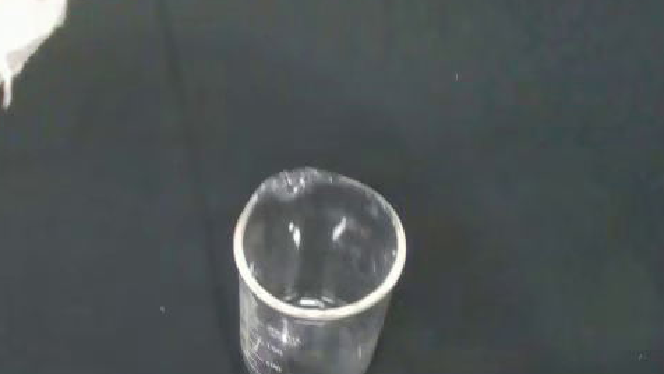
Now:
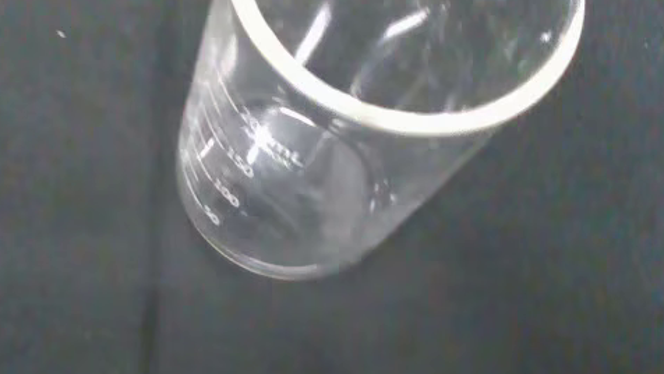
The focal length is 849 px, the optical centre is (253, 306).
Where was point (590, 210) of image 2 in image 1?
[496, 311]
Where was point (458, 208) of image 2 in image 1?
[414, 333]
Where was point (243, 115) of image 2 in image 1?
[268, 327]
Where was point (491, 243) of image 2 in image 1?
[440, 348]
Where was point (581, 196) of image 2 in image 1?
[487, 304]
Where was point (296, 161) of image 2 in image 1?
[303, 342]
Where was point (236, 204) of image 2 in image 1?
[280, 370]
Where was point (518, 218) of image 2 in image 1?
[452, 329]
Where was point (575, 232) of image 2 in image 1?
[490, 327]
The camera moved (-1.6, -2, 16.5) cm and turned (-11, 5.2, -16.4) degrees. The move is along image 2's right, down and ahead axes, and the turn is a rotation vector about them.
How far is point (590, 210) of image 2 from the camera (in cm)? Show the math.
In image 1: (496, 311)
Lens distortion: small
Without the rotation = (496, 311) rotated by (11, -5.2, 16.4) degrees = (429, 207)
Disparity in x = 429 - 590 = -161 px
Pixels from centre = 429 - 253 = 176 px
Depth = (focal length * move right - pixels from centre * move ahead) / disparity = (849 * (-1.6) - 176 * 16.5) / (-161) = (-1358.4 - 2904) / (-161) = -4262.4 / (-161) = 26.5 cm
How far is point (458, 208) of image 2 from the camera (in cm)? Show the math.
In image 1: (414, 333)
Lens distortion: small
Without the rotation = (414, 333) rotated by (11, -5.2, 16.4) degrees = (346, 205)
Disparity in x = 346 - 458 = -112 px
Pixels from centre = 346 - 253 = 93 px
Depth = (focal length * move right - pixels from centre * move ahead) / disparity = (849 * (-1.6) - 93 * 16.5) / (-112) = (-1358.4 - 1534.5) / (-112) = -2892.9 / (-112) = 25.8 cm
